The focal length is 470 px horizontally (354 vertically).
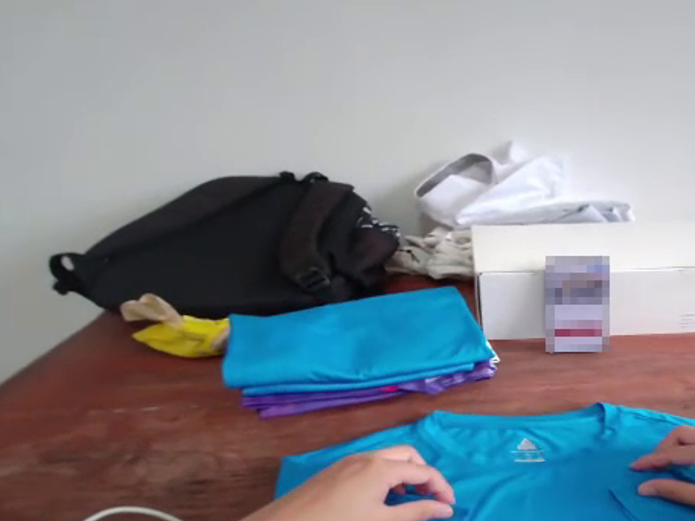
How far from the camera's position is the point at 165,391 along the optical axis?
1.966 feet

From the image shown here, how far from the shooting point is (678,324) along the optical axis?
502 millimetres

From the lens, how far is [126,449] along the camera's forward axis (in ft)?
1.652

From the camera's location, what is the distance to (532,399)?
0.435m

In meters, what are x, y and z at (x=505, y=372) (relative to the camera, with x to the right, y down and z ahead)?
(0.168, 0.159, 0.502)

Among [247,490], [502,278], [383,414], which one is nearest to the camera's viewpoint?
[247,490]

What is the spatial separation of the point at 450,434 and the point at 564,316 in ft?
0.722

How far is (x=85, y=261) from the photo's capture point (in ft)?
2.731

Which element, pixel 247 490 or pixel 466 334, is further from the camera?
pixel 466 334

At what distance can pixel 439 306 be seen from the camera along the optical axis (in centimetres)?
54.9

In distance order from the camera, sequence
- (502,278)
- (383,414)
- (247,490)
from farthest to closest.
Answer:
(502,278), (383,414), (247,490)

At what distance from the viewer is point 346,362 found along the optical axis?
0.464 metres

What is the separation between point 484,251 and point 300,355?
0.283m

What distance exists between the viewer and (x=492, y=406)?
438 mm

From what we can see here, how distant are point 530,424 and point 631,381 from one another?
144 mm

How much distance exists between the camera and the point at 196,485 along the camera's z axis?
42.3 centimetres

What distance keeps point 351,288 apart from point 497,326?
0.201 meters

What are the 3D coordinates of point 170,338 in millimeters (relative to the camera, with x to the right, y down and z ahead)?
(-210, 133, 678)

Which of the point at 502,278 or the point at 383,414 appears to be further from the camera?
the point at 502,278

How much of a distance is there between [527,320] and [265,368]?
286 millimetres

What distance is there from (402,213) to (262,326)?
612mm

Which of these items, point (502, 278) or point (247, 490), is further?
point (502, 278)

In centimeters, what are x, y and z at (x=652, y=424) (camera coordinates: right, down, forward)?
(27.4, 19.3, 35.6)
